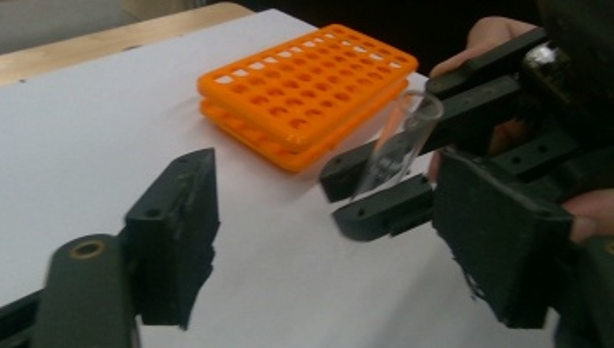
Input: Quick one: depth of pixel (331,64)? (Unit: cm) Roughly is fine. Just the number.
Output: 40
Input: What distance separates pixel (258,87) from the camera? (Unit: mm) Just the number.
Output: 338
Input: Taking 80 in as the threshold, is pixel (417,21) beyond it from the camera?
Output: no
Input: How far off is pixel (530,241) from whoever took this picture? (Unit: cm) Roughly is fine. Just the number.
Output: 7
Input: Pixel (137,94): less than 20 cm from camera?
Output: no
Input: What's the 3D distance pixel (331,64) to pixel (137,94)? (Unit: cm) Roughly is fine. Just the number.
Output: 20
